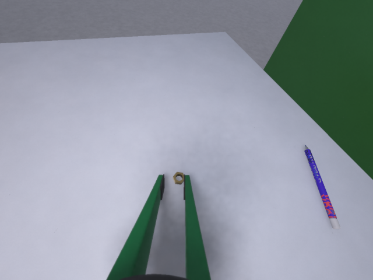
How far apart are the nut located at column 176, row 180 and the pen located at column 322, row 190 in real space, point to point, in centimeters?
18.7 centimeters

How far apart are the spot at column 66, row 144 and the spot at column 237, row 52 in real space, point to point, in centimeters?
39.6 centimeters

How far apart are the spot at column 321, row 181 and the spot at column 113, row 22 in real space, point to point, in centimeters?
257.6 centimeters

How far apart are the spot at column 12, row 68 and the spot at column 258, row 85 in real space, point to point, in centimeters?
43.7 centimeters

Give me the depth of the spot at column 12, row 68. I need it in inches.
10.5 inches

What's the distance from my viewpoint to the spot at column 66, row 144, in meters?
0.204 meters

